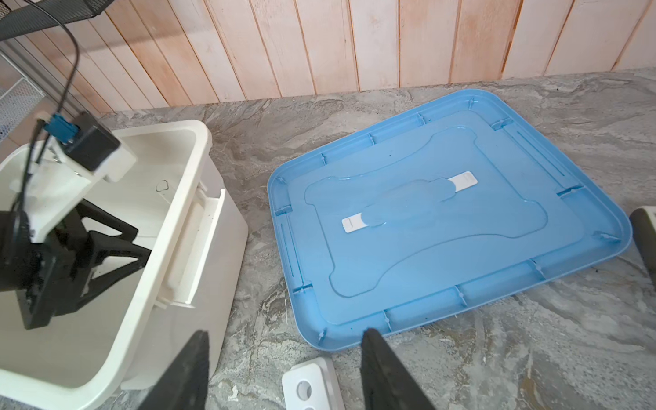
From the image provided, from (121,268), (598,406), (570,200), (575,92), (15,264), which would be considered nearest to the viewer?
(15,264)

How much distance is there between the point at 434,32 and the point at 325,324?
1.270ft

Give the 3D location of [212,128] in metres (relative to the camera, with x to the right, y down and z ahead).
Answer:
(-0.227, -0.140, 0.539)

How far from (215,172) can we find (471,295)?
286mm

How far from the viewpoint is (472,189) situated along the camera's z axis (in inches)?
14.83

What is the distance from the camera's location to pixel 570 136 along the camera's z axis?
0.395 meters

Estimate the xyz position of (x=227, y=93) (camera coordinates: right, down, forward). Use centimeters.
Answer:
(-20.6, -21.2, 55.9)

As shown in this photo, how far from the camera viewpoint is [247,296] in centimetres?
36.8

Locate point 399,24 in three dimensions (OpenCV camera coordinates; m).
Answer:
(0.097, -0.239, 0.413)

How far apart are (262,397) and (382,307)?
0.494 ft

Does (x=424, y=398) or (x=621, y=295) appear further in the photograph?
(x=621, y=295)

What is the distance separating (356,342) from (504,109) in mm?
334

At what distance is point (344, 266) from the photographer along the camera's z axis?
0.359 m

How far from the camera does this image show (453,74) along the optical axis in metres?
0.464

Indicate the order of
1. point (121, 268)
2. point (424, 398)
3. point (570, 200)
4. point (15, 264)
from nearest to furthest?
point (424, 398)
point (15, 264)
point (121, 268)
point (570, 200)

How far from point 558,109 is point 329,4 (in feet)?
1.068

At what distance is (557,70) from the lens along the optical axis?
440 millimetres

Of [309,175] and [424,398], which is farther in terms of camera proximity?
[309,175]

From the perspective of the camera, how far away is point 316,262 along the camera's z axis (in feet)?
1.201

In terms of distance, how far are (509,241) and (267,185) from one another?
0.998ft

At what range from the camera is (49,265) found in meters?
0.188

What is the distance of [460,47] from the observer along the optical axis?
429mm

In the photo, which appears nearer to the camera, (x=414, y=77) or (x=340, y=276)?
(x=340, y=276)
